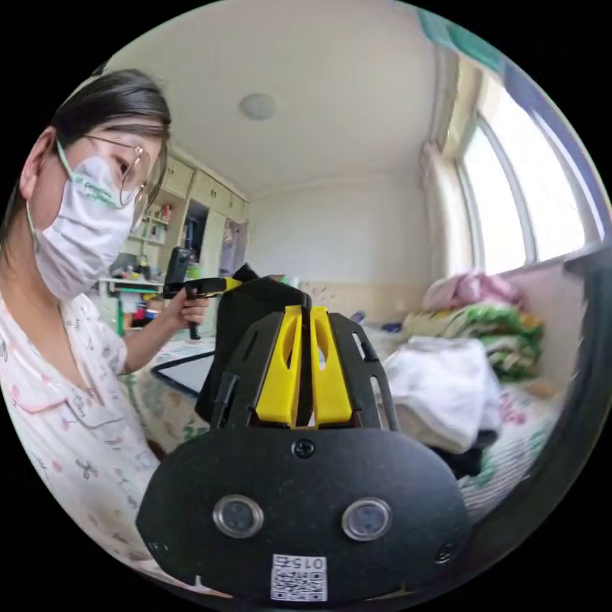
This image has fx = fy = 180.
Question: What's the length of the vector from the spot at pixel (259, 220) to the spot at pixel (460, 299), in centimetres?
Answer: 316

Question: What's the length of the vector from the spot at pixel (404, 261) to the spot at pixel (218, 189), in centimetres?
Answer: 314

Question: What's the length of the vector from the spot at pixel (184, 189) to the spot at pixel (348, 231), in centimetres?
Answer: 255

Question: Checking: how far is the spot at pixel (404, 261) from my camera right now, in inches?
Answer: 86

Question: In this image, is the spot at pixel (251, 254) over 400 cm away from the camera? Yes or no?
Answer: no

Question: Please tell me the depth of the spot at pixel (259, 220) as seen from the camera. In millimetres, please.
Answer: 2937

